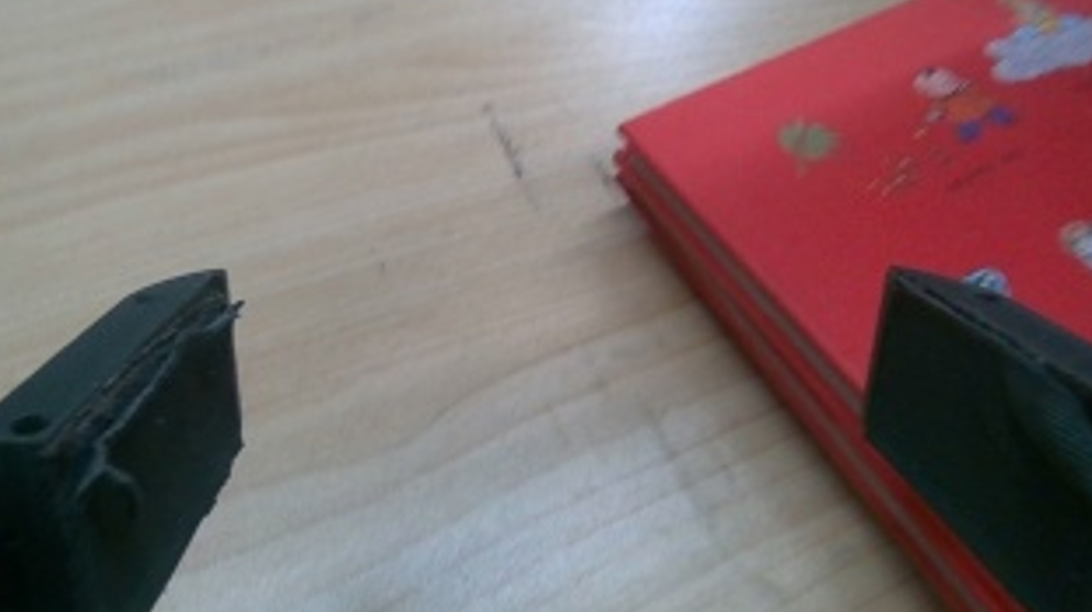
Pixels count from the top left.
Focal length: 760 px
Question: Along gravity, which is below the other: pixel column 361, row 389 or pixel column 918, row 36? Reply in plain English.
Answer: It's pixel column 361, row 389.

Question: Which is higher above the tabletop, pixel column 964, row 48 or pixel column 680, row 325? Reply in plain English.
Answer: It's pixel column 964, row 48.

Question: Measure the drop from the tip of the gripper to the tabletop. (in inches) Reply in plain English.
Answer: The tips are 2.1 in up.

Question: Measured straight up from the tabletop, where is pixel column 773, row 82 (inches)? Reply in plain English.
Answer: It's 1.3 in up.

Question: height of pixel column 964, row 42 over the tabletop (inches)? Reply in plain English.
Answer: Its height is 1.4 in.

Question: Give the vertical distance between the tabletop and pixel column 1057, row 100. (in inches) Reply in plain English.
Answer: It's 1.4 in up.

